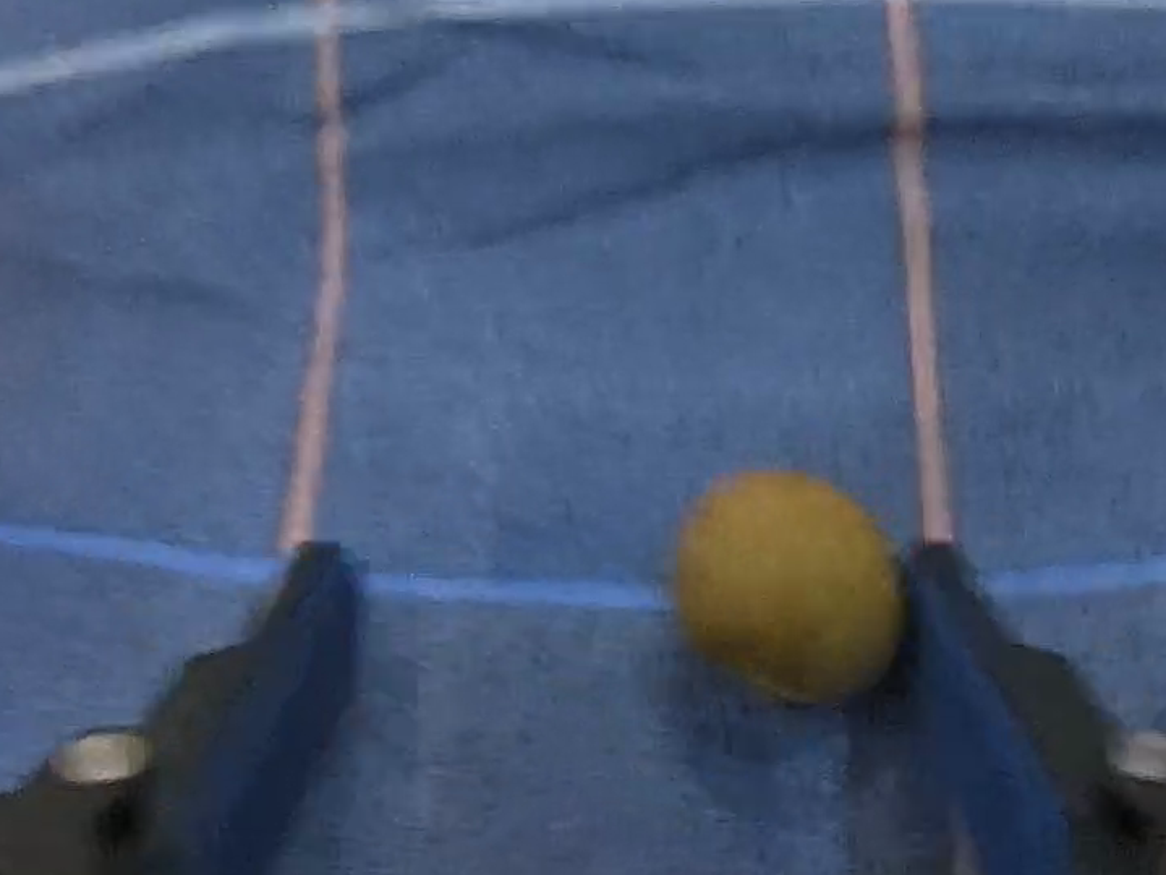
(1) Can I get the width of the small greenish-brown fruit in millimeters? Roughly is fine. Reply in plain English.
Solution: 27 millimetres wide.
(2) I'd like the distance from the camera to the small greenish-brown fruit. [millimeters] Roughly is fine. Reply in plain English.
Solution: It's 102 millimetres away.
